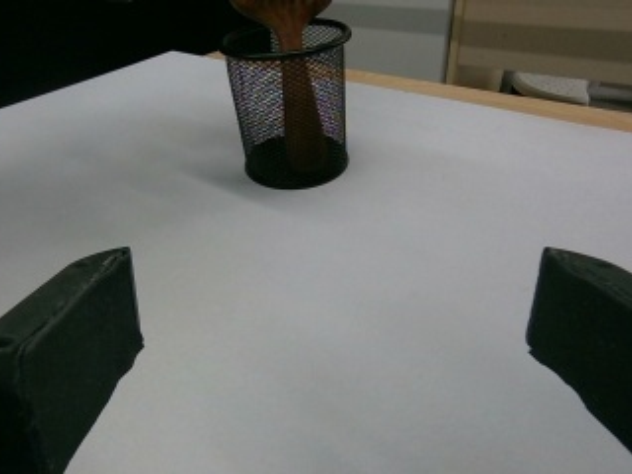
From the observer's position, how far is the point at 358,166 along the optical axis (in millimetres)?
340

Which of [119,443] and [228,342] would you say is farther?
[228,342]

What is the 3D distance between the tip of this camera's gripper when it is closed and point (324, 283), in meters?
0.127

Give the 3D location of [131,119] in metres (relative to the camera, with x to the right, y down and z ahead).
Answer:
(-0.197, -0.125, 0.447)

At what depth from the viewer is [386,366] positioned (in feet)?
0.638

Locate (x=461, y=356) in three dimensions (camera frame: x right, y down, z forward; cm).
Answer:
(6.5, 5.4, 19.7)

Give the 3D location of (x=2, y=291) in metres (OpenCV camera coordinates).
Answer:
(-0.187, 0.032, 0.245)

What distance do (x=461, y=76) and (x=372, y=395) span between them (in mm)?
1565

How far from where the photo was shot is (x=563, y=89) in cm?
173.8

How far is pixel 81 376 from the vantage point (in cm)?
6.6

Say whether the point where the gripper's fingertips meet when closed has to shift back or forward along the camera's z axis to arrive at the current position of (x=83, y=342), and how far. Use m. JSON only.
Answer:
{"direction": "back", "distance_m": 0.046}

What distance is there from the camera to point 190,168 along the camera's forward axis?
352 mm

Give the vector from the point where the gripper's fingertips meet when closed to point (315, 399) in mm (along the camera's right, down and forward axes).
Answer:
(-3, 63, 69)

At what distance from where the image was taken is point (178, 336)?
0.213m

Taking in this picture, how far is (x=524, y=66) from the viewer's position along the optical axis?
135.5cm

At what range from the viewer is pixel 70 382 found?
6.3cm

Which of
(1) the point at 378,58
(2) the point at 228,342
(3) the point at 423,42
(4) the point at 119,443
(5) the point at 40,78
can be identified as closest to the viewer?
(4) the point at 119,443

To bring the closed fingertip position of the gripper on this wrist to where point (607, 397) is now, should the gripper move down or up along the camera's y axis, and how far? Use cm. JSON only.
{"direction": "down", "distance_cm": 2.1}

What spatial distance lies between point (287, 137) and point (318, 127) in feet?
0.075

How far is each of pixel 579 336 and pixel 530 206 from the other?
228 millimetres

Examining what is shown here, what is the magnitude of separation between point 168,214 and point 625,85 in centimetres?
220.0

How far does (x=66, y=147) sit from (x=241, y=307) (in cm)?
29.5

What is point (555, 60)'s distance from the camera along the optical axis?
4.243 ft

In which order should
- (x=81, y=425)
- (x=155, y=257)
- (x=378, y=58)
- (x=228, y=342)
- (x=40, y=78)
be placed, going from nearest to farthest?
(x=81, y=425) → (x=228, y=342) → (x=155, y=257) → (x=40, y=78) → (x=378, y=58)

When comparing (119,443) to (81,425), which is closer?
(81,425)

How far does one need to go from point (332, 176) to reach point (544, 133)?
18.6cm

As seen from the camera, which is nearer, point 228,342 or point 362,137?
point 228,342
